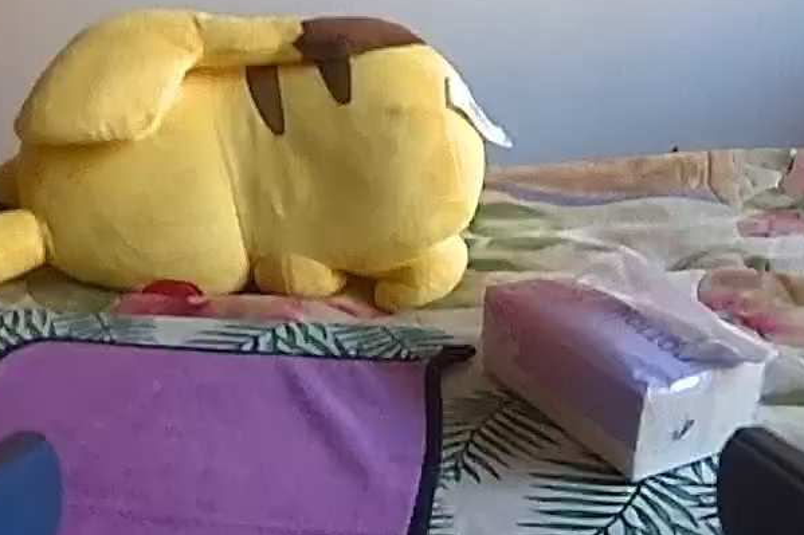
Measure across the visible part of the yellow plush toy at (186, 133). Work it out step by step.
Real span ≈ 21.0 cm
Edges: (185, 281), (188, 13)
Span in the image = √((188 − 185)² + (281 − 13)²) = 268 px
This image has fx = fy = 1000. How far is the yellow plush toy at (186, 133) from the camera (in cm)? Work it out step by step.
Distance from the camera = focal length × real span / span in the image = 1000 × 21.0 / 268 = 78.4 cm
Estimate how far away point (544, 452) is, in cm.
50.2
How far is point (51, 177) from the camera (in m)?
0.73
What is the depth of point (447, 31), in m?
1.72
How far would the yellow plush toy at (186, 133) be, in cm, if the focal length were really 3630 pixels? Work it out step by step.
Distance from the camera = focal length × real span / span in the image = 3630 × 21.0 / 268 = 284.4 cm
